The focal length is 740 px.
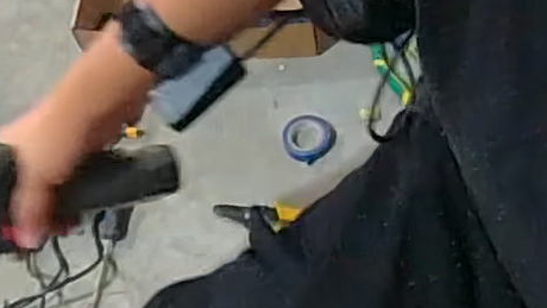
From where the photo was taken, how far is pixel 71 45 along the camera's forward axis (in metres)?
1.14

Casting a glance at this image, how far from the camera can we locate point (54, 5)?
1198 millimetres

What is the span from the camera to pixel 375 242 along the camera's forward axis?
1.594 ft

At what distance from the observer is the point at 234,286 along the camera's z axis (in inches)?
20.53

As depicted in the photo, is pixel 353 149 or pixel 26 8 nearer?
pixel 353 149

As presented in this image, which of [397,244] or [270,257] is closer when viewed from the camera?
[397,244]

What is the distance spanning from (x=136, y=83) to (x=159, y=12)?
0.06 meters

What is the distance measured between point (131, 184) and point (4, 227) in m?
0.10

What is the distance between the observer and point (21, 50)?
1.16 meters

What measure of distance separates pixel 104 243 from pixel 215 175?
172mm

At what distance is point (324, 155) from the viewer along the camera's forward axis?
3.345ft

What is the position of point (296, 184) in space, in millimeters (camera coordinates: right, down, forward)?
(32, 42, 1002)

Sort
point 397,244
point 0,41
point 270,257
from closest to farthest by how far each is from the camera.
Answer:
point 397,244, point 270,257, point 0,41

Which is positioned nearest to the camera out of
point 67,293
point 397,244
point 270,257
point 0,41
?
point 397,244

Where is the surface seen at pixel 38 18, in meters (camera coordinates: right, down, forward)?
(-0.373, -0.216, 1.188)

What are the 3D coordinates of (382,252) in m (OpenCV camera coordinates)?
(0.072, 0.065, 0.485)

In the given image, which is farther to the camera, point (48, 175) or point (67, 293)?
point (67, 293)

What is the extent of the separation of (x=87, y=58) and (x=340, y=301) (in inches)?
10.20

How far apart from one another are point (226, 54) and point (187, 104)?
0.05 metres

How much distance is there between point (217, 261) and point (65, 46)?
17.08 inches

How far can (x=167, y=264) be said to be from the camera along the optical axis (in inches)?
37.47

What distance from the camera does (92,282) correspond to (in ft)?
3.13

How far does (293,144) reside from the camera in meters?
1.03
